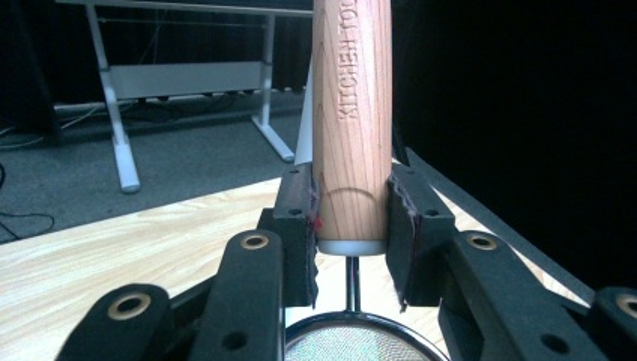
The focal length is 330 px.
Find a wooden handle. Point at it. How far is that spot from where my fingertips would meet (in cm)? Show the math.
Where the fingertips would meet: at (347, 186), depth ≈ 11.2 cm
Wooden handle: at (352, 23), depth ≈ 9.6 cm
Forward = object depth - fingertip depth = 9.6 - 11.2 = -1.6 cm
Right of the fingertips ≈ 0.0 cm
Down from the fingertips ≈ -4.8 cm
Distance = sqrt(forward^2 + right^2 + down^2) = sqrt((-1.6)^2 + 0.0^2 + (-4.8)^2) = 5.1 cm
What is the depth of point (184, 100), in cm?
196.3
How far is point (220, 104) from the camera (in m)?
1.992
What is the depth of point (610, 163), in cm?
108.9
